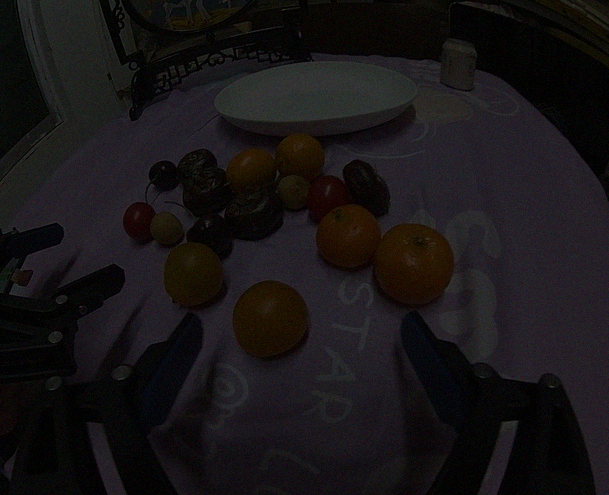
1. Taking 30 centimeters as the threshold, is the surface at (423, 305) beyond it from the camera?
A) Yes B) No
B
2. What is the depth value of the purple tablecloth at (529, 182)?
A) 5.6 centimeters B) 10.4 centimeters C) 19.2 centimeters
C
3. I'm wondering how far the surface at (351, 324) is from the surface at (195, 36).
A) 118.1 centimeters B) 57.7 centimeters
B
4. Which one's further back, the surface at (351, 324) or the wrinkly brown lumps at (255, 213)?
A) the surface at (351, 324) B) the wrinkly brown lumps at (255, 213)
B
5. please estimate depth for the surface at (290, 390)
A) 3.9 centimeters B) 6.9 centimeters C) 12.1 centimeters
C
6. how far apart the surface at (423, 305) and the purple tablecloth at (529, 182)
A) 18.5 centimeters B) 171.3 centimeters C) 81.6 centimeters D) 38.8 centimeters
A
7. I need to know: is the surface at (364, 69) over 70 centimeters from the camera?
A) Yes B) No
B
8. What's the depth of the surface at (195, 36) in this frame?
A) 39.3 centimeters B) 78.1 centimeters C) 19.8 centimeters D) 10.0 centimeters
A
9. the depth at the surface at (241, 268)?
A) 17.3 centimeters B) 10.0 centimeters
A
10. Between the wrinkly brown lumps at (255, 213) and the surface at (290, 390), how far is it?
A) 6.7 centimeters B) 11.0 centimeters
B
